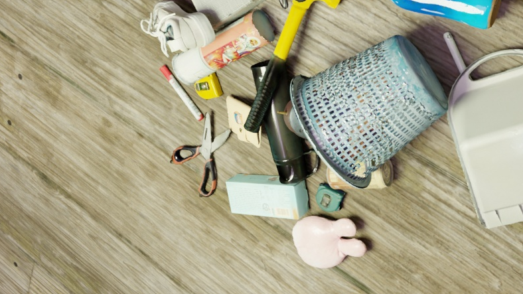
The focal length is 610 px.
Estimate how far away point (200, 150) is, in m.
1.35
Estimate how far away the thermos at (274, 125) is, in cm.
119.7
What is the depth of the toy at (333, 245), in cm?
123.9
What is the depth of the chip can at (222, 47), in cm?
119.6
